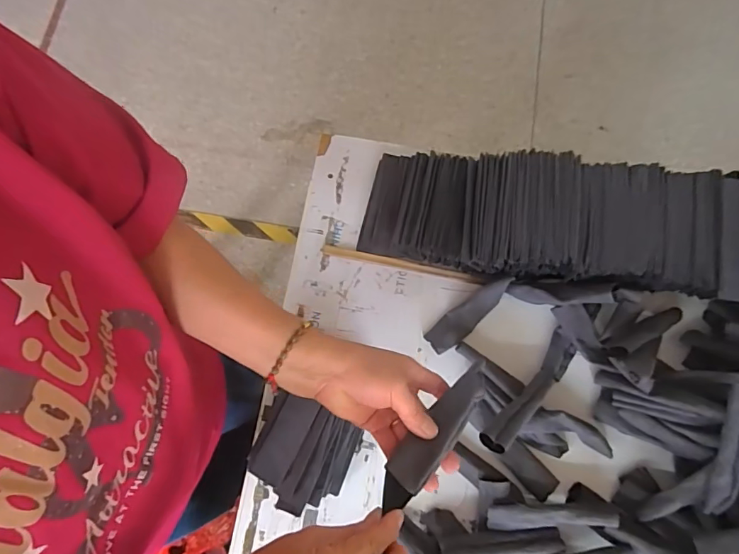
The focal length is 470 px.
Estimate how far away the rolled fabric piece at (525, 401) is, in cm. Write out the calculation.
Edge pixels: (568, 338), (489, 449)
Physical size ≈ 17.3 cm
Size in the image = √((568 − 489)² + (449 − 338)²) = 136 px
Depth = focal length × physical size ÷ size in the image = 470 × 17.3 ÷ 136 = 59.8 cm
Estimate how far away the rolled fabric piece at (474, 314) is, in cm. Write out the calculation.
Edge pixels: (432, 348), (508, 277)
Physical size ≈ 14.4 cm
Size in the image = √((508 − 432)² + (348 − 277)²) = 104 px
Depth = focal length × physical size ÷ size in the image = 470 × 14.4 ÷ 104 = 65.1 cm
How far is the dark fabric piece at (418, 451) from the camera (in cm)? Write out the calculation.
Edge pixels: (482, 373), (381, 507)
Physical size ≈ 15.3 cm
Size in the image = √((482 − 381)² + (507 − 373)²) = 168 px
Depth = focal length × physical size ÷ size in the image = 470 × 15.3 ÷ 168 = 42.8 cm
